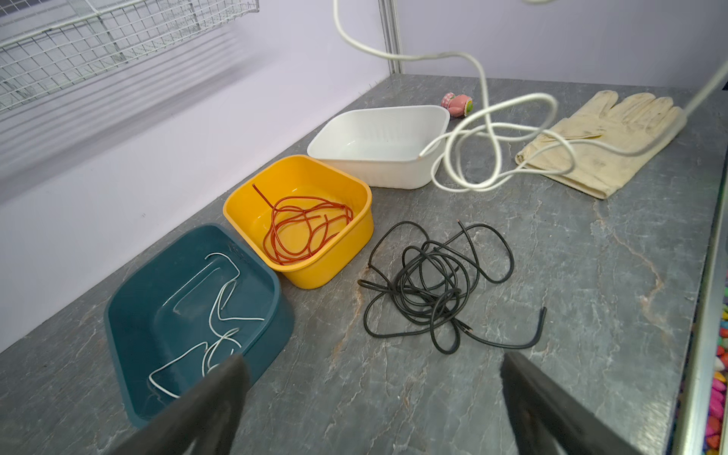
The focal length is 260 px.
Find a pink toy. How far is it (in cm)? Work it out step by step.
Pixel: (458, 105)
Opposite edges: (441, 103), (472, 107)
Size in the image = √((472 − 441)² + (107 − 103)²) = 31 px
Physical size ≈ 6.4 cm
Depth = focal length × physical size / size in the image = 260 × 6.4 / 31 = 53.7 cm
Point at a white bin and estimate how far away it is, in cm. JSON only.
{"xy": [370, 143], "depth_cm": 55.3}
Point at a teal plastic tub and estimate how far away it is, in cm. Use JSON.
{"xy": [160, 305], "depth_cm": 37.9}
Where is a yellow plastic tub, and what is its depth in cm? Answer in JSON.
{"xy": [297, 176], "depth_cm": 48.9}
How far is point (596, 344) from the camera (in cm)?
23.1
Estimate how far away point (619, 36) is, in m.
0.481
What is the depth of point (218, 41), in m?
0.522
